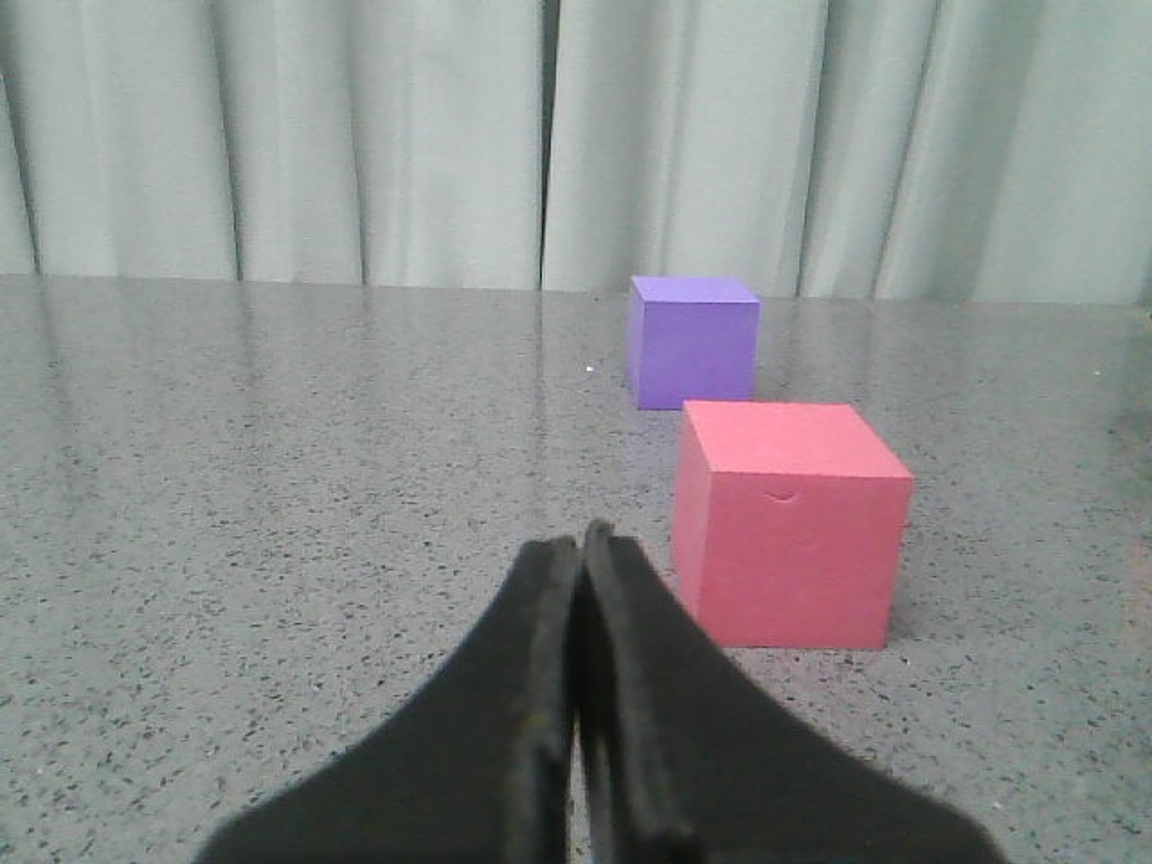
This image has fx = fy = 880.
Jaw opening for the pink cube @ [794, 494]?
77 millimetres.
Is the purple cube @ [693, 324] nearer the camera than the pink cube @ [794, 494], or is it the reverse?
The pink cube.
how far apart the purple cube @ [693, 324] and the pink cube @ [794, 494]
208 millimetres.
